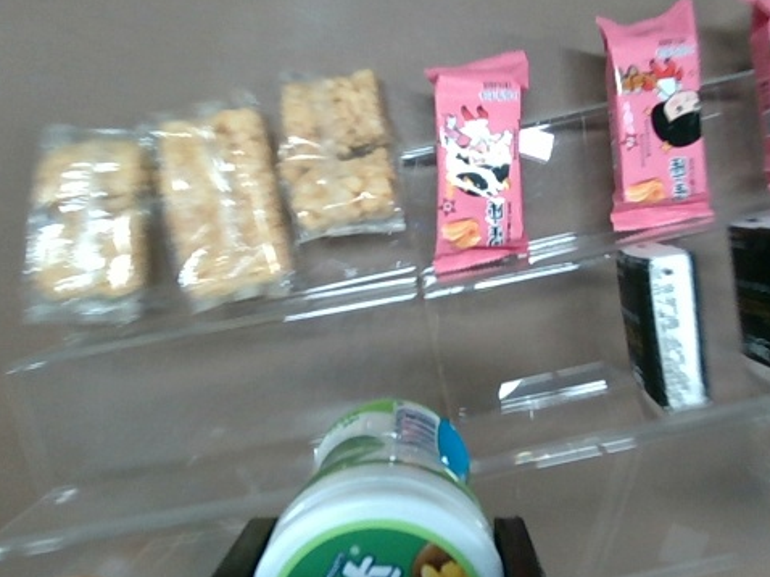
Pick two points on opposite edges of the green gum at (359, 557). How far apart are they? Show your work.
Physical size ≈ 4.7 cm
Opposite edges: (261, 557), (498, 557)
Apparent size = 498 - 261 = 237 px
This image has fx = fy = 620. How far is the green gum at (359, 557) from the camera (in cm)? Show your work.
Depth = focal length * physical size / apparent size = 620 * 4.7 / 237 = 12.3 cm
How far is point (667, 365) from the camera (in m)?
0.29
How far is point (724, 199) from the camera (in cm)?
41.5
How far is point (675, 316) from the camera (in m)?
0.28
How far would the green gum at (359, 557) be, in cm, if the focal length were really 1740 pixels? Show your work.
Depth = focal length * physical size / apparent size = 1740 * 4.7 / 237 = 34.5 cm
